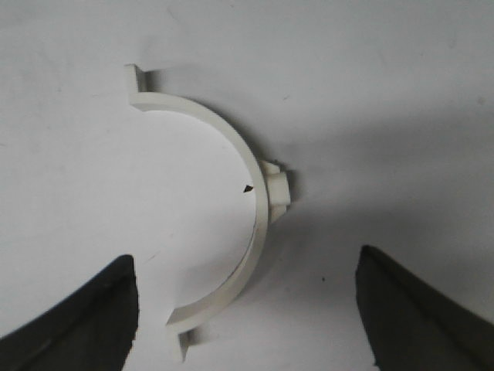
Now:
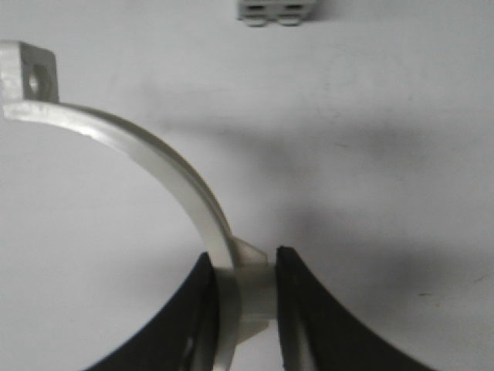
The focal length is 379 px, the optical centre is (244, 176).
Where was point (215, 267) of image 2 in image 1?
on the gripper
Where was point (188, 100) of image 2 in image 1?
out of view
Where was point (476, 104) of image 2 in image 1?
[121, 86]
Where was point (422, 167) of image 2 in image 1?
[78, 155]
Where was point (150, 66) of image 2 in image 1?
out of view
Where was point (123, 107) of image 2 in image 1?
out of view
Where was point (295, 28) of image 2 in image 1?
out of view
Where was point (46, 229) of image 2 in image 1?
out of view
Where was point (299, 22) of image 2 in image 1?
out of view
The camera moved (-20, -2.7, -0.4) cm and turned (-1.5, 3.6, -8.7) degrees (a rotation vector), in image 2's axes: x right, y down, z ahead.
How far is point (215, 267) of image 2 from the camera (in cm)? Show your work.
In image 1: it moves with the camera, so can't triangulate
Estimated depth ≈ 10.1 cm
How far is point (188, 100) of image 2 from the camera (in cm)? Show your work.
In image 1: out of view, so can't triangulate
Estimated depth ≈ 20.1 cm
